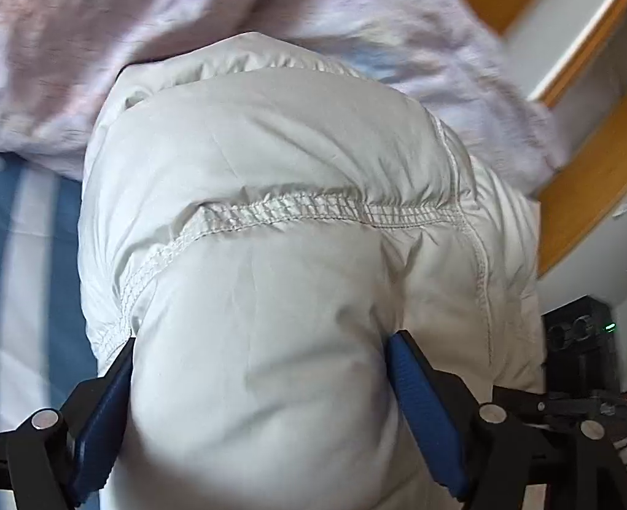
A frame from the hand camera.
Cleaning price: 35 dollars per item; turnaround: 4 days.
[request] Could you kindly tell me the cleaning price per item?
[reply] The cleaning price is 35 dollars per item.
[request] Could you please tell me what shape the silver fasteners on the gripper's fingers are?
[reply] The silver fasteners are round.
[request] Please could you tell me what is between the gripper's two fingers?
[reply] A puffy, whitish padded item with stitched seams is between the two fingers.
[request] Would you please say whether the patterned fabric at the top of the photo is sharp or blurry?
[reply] The patterned fabric at the top looks blurry.
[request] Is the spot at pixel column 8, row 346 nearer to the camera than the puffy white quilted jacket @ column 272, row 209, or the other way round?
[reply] The puffy white quilted jacket @ column 272, row 209.
